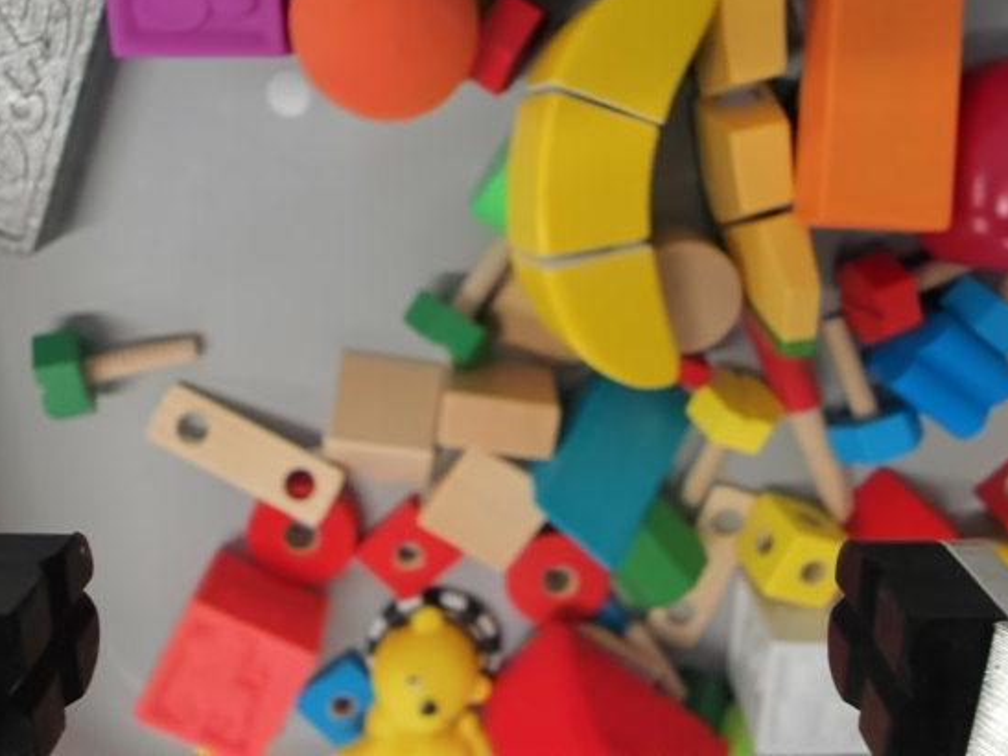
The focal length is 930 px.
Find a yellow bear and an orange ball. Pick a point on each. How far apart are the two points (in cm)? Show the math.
Yellow bear: pixel (428, 677), depth ≈ 39.2 cm
Orange ball: pixel (384, 17), depth ≈ 27.6 cm
Offset across the image ≈ 23.9 cm
Depth offset = 39.2 - 27.6 = 11.6 cm
Straight-line distance = √(offset across the image² + depth offset²) = √(23.9² + 11.6²) = 26.6 cm
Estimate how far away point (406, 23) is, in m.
0.278
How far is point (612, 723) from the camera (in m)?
0.365
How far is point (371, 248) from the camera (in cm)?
36.7
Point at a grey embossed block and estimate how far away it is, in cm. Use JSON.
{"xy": [19, 59], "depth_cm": 31.3}
